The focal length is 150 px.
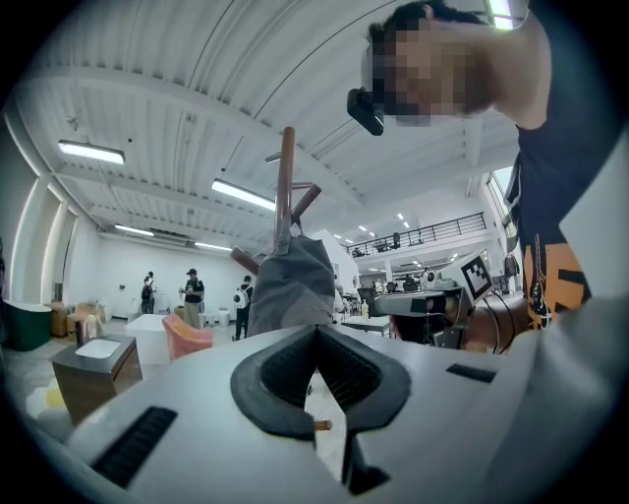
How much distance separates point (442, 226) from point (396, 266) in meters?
2.969

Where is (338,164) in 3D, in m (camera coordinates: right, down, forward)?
(0.320, -1.207, 1.930)

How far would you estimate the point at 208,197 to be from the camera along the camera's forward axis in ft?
7.798

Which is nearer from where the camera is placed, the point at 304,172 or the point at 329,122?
the point at 329,122

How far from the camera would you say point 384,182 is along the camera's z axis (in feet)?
7.435

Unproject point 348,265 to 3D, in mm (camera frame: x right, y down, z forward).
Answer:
(1336, 658, 6008)

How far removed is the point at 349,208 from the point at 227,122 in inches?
94.75

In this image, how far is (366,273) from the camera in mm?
6972

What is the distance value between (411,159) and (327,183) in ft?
4.240

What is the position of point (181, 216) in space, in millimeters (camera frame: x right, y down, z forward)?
(-3288, -814, 2823)

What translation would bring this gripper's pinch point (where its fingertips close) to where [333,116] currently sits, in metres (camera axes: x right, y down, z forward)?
(0.175, -1.439, 1.120)

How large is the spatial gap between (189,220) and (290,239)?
14.153 feet

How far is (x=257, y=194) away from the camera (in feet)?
6.465

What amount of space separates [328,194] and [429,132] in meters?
1.817

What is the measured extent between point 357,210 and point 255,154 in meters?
1.997

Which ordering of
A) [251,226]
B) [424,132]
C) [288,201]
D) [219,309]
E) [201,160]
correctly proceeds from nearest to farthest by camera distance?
1. [288,201]
2. [424,132]
3. [201,160]
4. [251,226]
5. [219,309]

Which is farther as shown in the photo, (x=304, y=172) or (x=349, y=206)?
(x=349, y=206)

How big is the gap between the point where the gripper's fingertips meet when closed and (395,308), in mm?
129

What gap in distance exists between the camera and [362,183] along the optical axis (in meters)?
2.327

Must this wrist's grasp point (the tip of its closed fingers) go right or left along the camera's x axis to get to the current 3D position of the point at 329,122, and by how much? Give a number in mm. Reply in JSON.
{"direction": "right", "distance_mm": 138}

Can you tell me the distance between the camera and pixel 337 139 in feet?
4.967

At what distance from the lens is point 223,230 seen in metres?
3.927

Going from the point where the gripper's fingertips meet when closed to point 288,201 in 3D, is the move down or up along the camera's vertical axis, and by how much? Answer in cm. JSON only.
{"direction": "up", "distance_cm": 15.2}

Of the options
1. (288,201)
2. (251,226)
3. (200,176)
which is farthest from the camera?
(251,226)

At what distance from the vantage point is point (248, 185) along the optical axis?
2.220 m

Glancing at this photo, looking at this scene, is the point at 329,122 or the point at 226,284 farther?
the point at 226,284

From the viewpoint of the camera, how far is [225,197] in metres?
2.454
